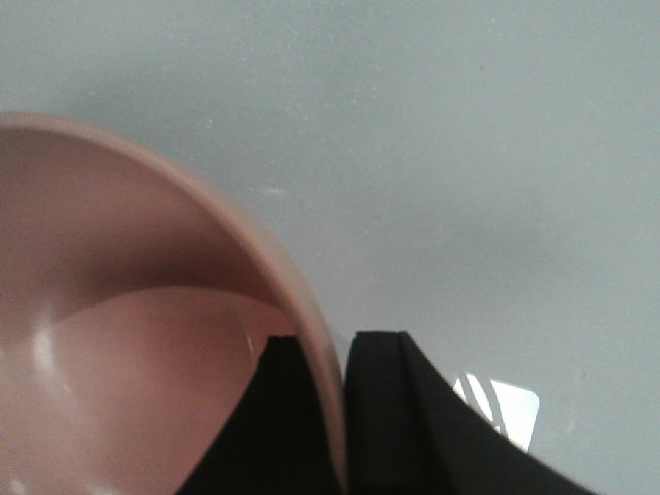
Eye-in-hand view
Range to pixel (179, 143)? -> 19.7 centimeters
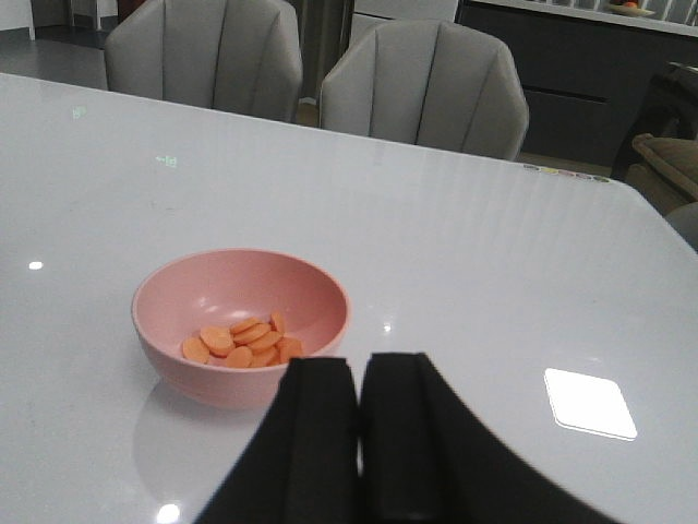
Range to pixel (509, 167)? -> 85.1 centimeters
